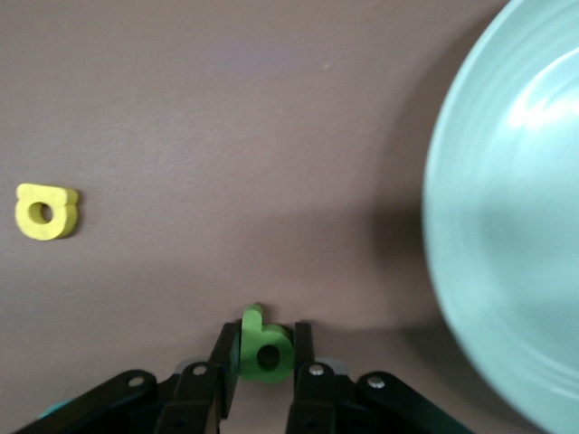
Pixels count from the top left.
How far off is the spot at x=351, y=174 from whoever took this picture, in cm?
15.2 centimetres

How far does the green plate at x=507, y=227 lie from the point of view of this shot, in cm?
14.3 centimetres

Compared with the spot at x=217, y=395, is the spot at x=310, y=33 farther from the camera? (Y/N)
Y

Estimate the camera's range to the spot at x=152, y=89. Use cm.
15.7 centimetres

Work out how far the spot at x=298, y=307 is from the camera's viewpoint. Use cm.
15.9 centimetres

